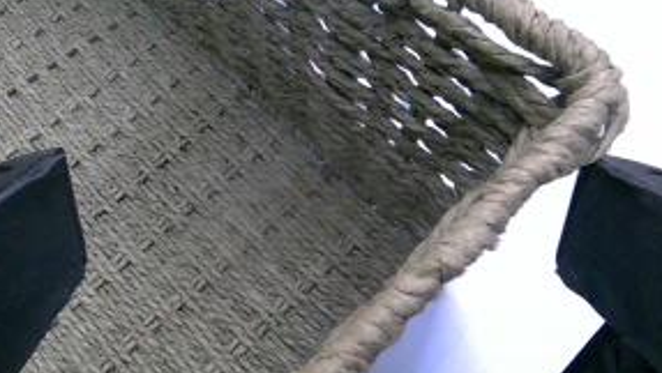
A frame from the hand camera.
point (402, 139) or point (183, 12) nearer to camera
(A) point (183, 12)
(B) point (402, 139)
(B) point (402, 139)
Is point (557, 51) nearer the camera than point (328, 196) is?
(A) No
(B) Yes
(B) Yes
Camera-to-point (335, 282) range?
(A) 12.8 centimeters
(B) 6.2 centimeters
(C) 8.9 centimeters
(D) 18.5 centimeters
(D) 18.5 centimeters
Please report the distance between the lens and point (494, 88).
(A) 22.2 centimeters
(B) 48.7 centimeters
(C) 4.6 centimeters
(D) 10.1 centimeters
(D) 10.1 centimeters
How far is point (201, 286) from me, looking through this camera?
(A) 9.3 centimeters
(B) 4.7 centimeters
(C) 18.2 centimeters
(C) 18.2 centimeters
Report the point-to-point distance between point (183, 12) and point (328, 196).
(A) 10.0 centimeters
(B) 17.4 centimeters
(A) 10.0 centimeters
